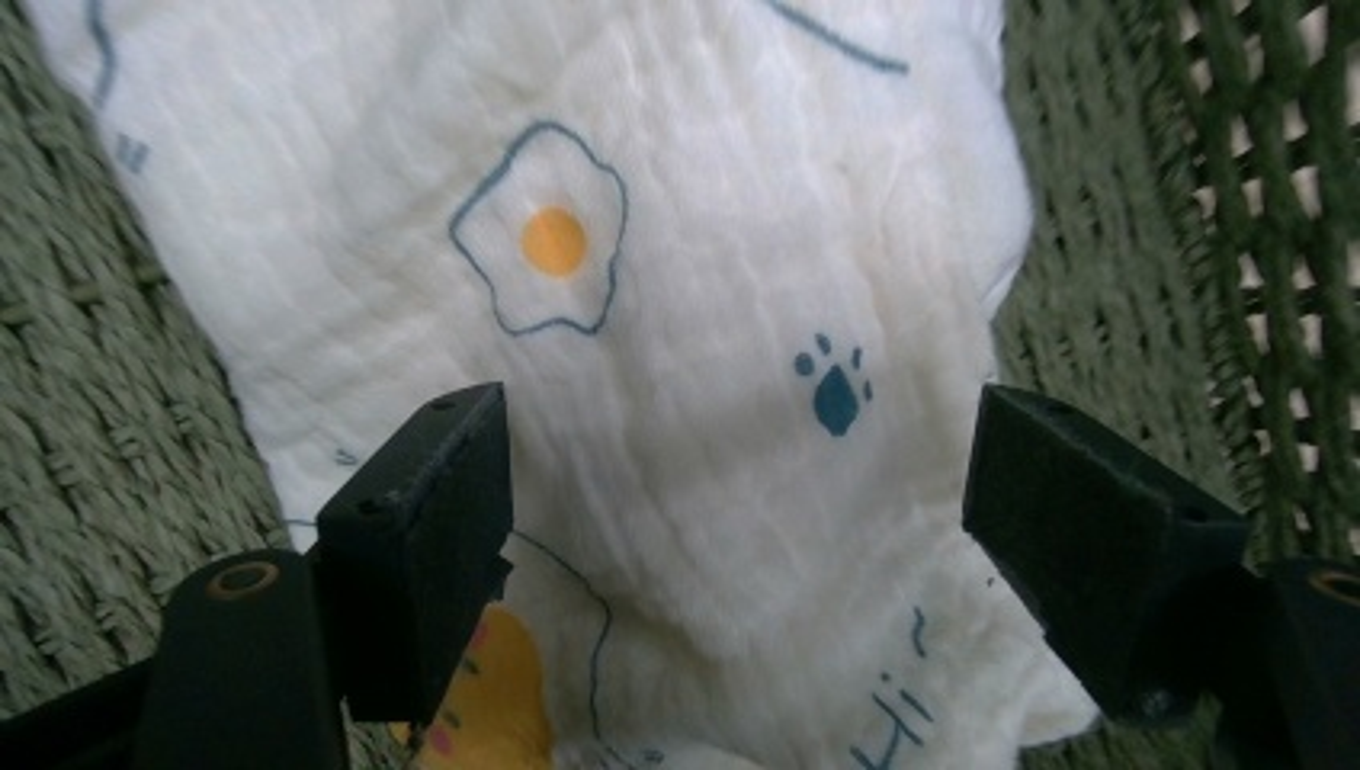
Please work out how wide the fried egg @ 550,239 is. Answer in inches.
0.9 inches

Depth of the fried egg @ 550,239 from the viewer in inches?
3.9 inches

